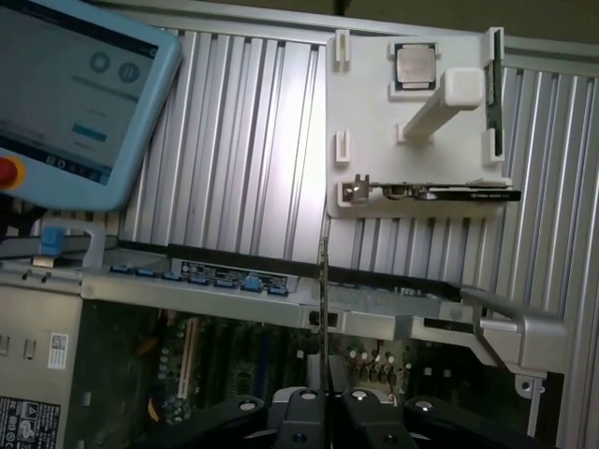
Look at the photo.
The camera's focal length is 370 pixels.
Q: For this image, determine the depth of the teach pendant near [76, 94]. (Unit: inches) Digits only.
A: 16.0
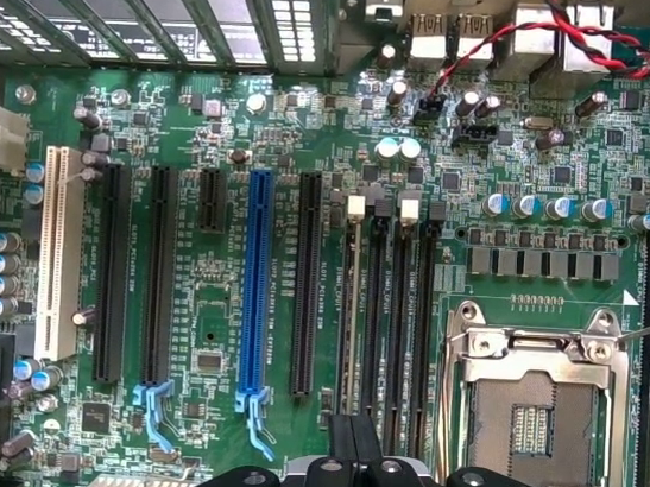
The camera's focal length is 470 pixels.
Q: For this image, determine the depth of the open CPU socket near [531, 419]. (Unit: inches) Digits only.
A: 7.5
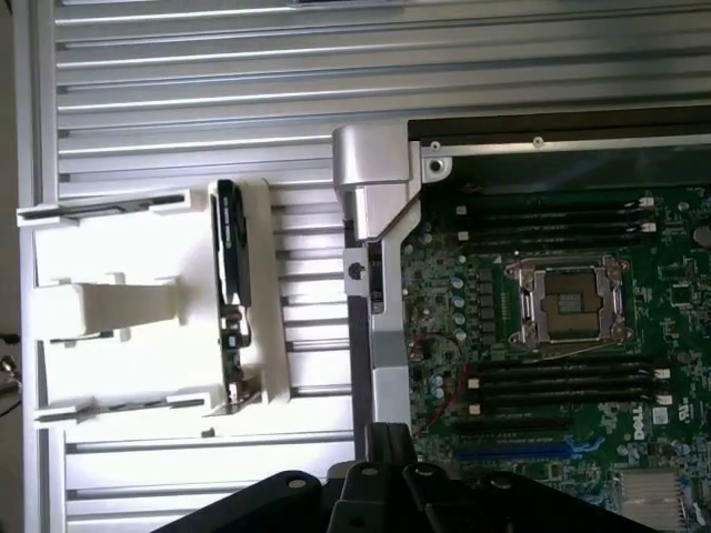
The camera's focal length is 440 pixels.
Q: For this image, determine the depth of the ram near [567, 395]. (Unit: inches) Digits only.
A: 13.9
